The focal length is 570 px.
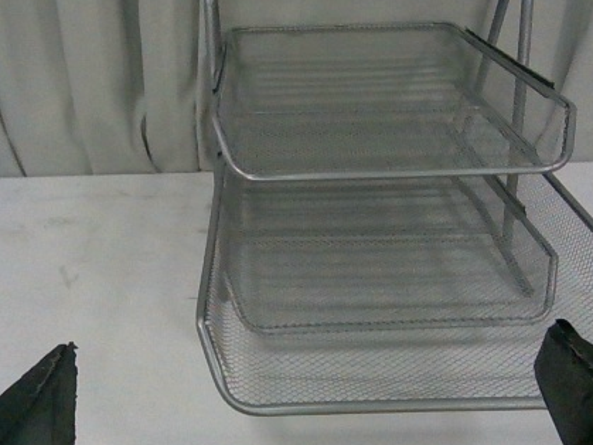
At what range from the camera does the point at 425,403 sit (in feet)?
1.039

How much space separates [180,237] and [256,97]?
0.746 feet

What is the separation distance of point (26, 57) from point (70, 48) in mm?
63

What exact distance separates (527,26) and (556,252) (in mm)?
226

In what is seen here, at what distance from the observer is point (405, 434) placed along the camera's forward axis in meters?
0.406

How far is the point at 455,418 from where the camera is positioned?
0.419m

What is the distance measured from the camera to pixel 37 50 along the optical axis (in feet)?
2.118

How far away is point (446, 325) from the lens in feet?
1.634

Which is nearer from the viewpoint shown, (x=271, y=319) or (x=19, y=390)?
(x=19, y=390)

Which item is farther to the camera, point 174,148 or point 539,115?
point 174,148

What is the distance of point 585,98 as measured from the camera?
748 millimetres

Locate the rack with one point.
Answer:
(380, 343)

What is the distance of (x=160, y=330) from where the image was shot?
493 millimetres

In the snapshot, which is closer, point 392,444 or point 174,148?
point 392,444

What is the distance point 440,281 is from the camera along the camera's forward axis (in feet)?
1.817

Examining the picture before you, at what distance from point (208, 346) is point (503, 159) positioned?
0.354 m

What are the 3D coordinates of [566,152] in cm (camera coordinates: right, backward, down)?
(19.2, -42.3, -5.0)

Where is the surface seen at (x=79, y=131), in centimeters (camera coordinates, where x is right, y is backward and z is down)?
(-28.2, -70.9, -11.9)
